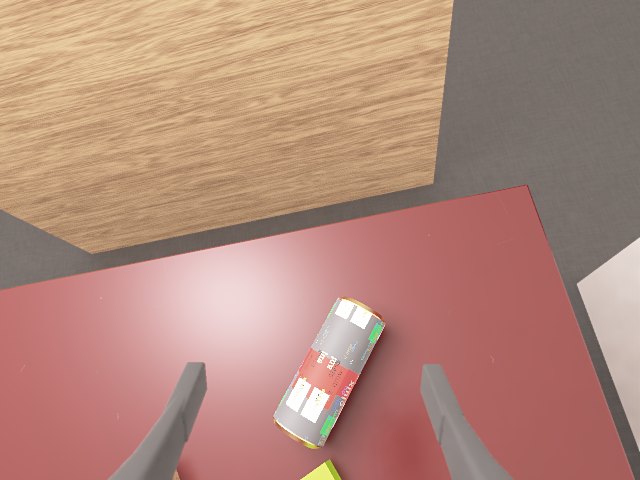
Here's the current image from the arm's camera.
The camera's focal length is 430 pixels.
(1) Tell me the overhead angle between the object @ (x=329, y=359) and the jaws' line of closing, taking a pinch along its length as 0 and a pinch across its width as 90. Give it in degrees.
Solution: 61
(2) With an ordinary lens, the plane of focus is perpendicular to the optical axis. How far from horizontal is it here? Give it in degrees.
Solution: 24
